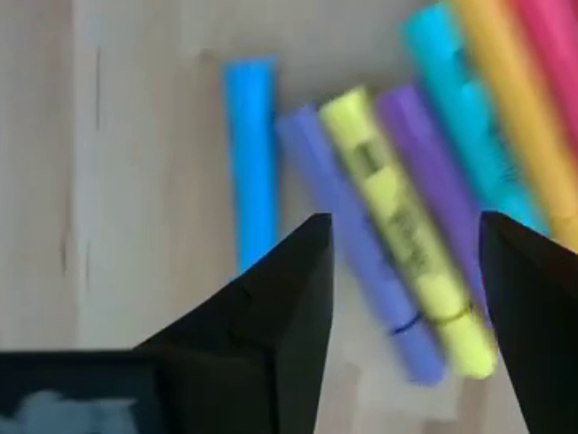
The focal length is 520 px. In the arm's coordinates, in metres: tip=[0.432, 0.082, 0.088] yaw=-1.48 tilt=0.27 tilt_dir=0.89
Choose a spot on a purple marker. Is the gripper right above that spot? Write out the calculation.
Purple marker: at (300, 132)
Going straight down, the gripper lands at: (438, 166)
Offset right in the picture ≈ -0.050 m
Offset up in the picture ≈ 0.012 m
Picture right, in the arm's axes = (cos(yaw), sin(yaw)) = (cos(-1.48), sin(-1.48)) = (0.091, -0.996)
Picture up, in the arm's axes = (-sin(yaw), cos(yaw)) = (0.996, 0.091)
Move = offset right × picture right + offset up × picture up = -0.050 × (0.091, -0.996) + 0.012 × (0.996, 0.091) = (0.007, 0.051) m
Goal = tip + move = (0.432, 0.082) + (0.007, 0.051) = (0.439, 0.133) m
Length of the move = √(0.007² + 0.051²) = 0.051 m
Lined up (within 0.02 m)? 0.051 ≥ 0.02, so no
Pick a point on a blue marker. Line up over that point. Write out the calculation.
Blue marker: at (453, 88)
Going straight down, the gripper lands at: (438, 166)
Offset right in the picture ≈ 0.005 m
Offset up in the picture ≈ 0.028 m
Picture right, in the arm's axes = (cos(yaw), sin(yaw)) = (cos(-1.48), sin(-1.48)) = (0.091, -0.996)
Picture up, in the arm's axes = (-sin(yaw), cos(yaw)) = (0.996, 0.091)
Move = offset right × picture right + offset up × picture up = 0.005 × (0.091, -0.996) + 0.028 × (0.996, 0.091) = (0.028, -0.002) m
Goal = tip + move = (0.432, 0.082) + (0.028, -0.002) = (0.460, 0.080) m
Length of the move = √(0.028² + (-0.002)²) = 0.028 m
Already lined up (within 0.02 m)? 0.028 ≥ 0.02, so no
